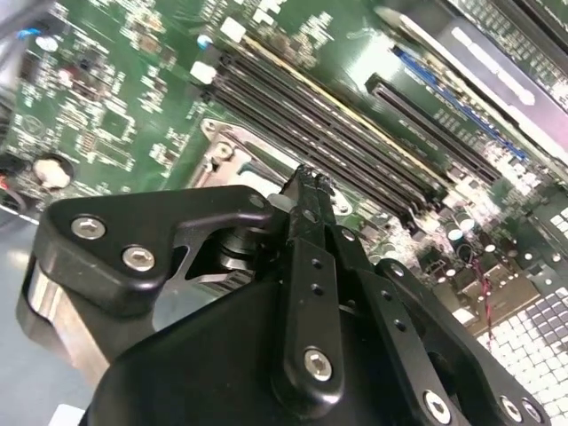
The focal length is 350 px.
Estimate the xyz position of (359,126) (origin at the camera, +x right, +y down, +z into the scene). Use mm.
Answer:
(41, -45, 187)

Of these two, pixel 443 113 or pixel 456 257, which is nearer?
pixel 443 113

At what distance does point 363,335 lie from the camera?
8.4 centimetres

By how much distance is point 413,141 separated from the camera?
193 millimetres

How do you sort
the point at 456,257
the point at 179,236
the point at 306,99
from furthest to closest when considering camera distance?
the point at 456,257 → the point at 306,99 → the point at 179,236

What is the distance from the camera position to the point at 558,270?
0.20 m

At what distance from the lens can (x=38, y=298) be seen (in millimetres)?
72

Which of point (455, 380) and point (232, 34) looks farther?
point (232, 34)

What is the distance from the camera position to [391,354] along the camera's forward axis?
0.07 meters

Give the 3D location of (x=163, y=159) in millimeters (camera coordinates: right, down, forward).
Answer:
(-70, -31, 206)

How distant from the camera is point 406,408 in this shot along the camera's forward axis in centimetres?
6.2

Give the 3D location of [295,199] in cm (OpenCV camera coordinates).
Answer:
(0.5, -0.5, 13.6)

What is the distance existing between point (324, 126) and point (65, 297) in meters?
0.15

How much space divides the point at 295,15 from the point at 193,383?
0.16 meters

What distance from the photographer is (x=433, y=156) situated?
0.20 meters

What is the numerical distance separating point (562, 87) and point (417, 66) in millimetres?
78

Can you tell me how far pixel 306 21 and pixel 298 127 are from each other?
0.05m

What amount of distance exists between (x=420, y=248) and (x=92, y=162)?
214 mm

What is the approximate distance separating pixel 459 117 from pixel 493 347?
0.465 ft

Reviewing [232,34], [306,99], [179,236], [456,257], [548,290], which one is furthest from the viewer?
[456,257]

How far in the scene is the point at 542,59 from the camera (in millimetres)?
166

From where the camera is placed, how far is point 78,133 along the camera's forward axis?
19.9 centimetres

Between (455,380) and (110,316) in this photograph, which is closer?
(110,316)
